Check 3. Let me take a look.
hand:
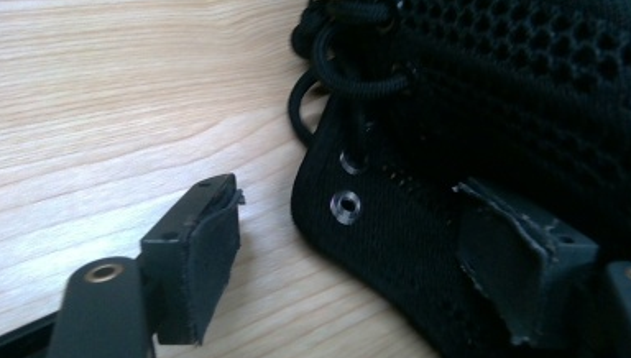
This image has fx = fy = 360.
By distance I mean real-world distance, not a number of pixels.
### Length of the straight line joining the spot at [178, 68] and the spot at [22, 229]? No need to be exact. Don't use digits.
seventy-four millimetres

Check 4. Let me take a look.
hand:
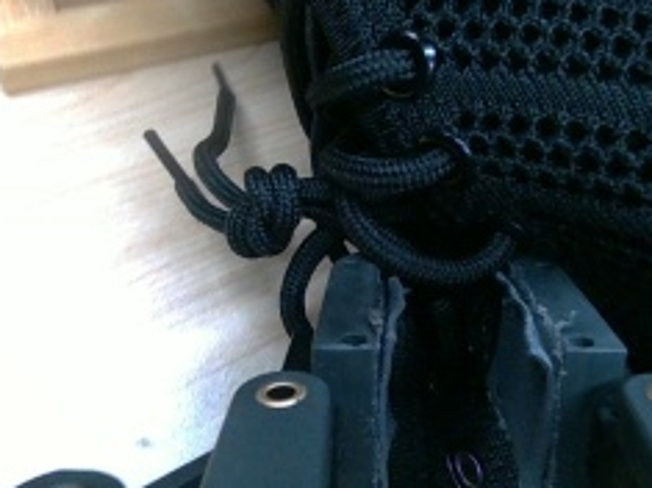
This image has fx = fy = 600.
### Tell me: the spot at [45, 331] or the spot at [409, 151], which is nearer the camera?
the spot at [409, 151]

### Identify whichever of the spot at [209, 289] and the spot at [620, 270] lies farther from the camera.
the spot at [209, 289]

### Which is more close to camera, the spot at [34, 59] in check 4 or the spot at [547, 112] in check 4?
the spot at [547, 112] in check 4

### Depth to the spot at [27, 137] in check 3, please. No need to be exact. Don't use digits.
one hundred fifteen millimetres

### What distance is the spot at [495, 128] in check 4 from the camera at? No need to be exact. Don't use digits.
eighty-nine millimetres

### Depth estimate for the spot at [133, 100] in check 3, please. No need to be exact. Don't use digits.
one hundred twenty-seven millimetres

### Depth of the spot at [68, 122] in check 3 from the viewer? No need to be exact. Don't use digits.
one hundred twenty millimetres

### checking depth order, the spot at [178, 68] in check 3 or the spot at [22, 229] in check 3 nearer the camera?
the spot at [22, 229] in check 3

